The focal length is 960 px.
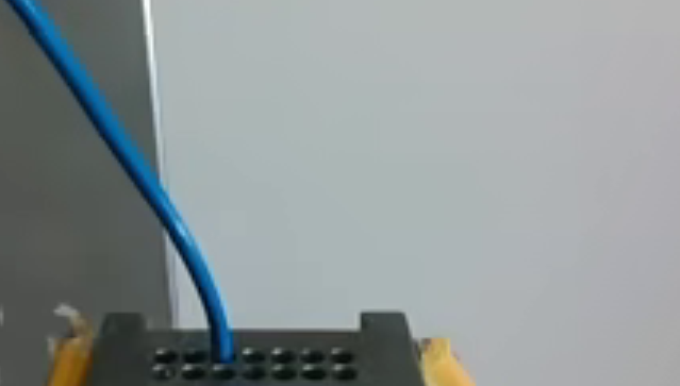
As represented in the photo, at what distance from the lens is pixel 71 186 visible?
0.818ft

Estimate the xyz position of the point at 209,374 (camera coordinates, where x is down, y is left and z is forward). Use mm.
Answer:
(21, 15, 111)

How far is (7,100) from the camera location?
0.24m

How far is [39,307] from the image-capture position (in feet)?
0.85

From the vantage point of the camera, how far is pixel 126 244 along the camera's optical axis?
0.26m

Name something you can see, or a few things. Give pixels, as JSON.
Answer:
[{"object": "cable", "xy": [78, 81]}]

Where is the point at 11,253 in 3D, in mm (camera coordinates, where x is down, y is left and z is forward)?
(16, 89, 252)

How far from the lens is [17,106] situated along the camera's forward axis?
0.779 feet

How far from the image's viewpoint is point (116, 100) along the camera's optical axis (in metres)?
0.24

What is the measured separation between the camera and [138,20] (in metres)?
0.24

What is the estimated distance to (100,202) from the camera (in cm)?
25.4
